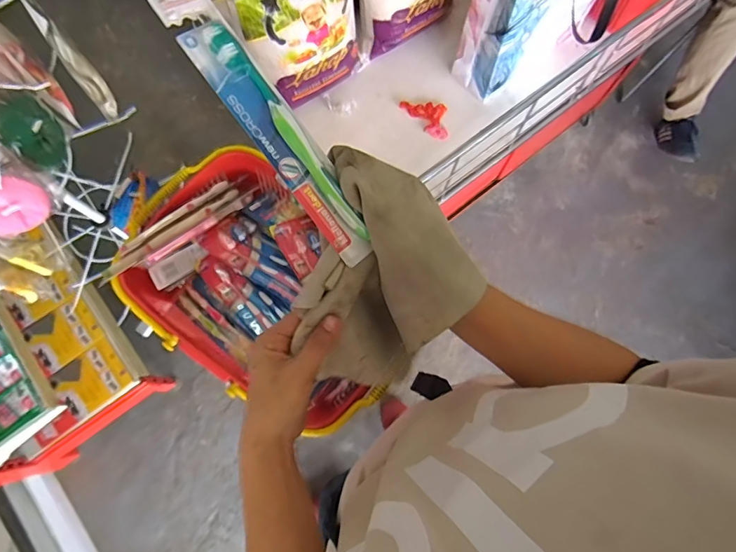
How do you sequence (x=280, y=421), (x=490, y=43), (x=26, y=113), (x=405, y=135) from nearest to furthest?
(x=280, y=421), (x=26, y=113), (x=490, y=43), (x=405, y=135)

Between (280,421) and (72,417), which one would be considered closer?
(280,421)

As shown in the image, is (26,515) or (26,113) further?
(26,515)

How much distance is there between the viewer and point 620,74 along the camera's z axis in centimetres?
151.9

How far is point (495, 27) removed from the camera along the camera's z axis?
84.0 cm

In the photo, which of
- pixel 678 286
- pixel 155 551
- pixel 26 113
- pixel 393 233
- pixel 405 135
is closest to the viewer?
pixel 393 233

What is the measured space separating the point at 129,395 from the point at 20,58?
101.4 centimetres

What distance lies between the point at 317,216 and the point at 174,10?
0.173 metres

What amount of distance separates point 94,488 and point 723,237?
7.286 ft

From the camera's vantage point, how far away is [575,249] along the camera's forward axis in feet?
5.027

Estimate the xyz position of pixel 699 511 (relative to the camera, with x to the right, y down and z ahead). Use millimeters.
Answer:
(146, 104, 196)

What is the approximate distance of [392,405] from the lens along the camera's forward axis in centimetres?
135.3

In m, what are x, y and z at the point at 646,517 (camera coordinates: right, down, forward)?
(0.129, 0.111, 0.206)

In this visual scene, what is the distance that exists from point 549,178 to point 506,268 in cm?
40.9

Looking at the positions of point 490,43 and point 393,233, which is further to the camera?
point 490,43

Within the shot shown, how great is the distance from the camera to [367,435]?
1.360 m

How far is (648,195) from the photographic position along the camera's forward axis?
5.286 feet

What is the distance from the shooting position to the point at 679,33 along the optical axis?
163.3cm

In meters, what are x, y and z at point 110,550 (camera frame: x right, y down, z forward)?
(-0.728, 0.776, 1.279)

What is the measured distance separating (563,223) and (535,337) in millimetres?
1348

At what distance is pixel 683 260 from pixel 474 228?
754mm

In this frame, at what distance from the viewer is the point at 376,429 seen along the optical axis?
1.379 metres

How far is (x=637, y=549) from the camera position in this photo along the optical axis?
0.198m
